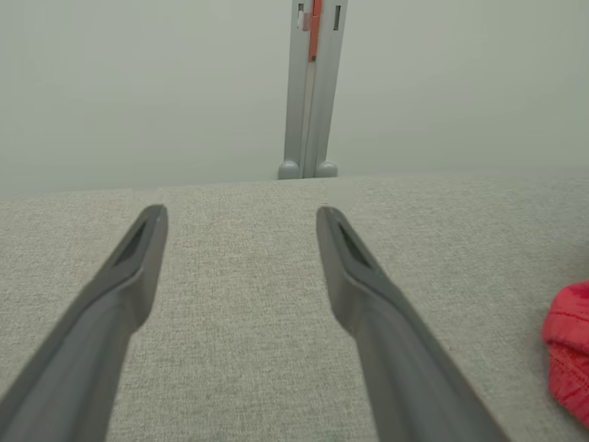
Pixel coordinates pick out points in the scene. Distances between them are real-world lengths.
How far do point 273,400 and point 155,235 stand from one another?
0.123 meters

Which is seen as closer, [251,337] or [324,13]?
[251,337]

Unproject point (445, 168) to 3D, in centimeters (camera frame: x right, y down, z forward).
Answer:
(28.4, -10.3, 76.4)

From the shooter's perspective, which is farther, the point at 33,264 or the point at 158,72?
the point at 158,72

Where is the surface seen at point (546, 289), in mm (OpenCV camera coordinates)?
(153, 41, 258)

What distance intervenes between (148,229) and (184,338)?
0.419 feet

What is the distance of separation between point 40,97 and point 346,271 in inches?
25.17

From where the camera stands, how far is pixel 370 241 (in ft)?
0.937

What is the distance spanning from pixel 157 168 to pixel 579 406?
614 mm

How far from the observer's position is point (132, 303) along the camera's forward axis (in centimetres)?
7.3

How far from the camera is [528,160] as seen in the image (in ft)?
2.614

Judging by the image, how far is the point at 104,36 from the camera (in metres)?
0.504

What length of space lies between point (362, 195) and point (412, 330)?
0.287m

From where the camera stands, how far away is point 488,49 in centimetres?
64.4

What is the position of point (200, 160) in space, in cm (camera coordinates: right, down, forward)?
(-16.9, -11.0, 65.3)

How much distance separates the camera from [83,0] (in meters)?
0.470

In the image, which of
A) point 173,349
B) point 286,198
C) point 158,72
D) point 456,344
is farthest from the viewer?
point 158,72

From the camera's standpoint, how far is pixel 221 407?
0.172 m

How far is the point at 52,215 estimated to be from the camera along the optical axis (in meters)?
0.292

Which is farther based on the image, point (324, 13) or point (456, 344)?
point (324, 13)

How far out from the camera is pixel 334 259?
0.093 metres

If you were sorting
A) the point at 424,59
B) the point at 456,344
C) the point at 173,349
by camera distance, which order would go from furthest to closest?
the point at 424,59
the point at 456,344
the point at 173,349

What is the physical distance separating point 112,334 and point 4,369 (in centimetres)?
16.7
